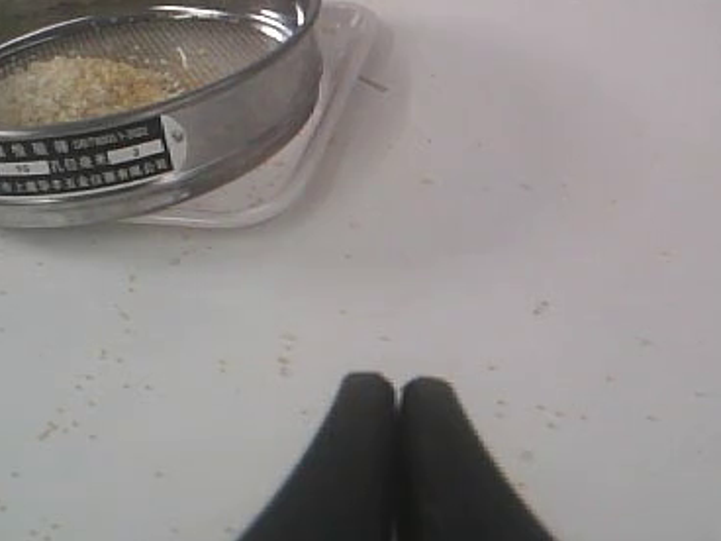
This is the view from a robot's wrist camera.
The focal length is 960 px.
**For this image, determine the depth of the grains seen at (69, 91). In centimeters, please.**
45.6 centimeters

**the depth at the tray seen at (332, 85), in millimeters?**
471 millimeters

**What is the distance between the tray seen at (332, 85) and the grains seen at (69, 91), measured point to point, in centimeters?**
12.4 centimeters

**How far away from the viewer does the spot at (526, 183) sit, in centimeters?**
40.7 centimeters

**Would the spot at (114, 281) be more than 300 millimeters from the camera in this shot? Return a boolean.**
true

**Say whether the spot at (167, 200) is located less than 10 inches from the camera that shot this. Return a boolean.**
false

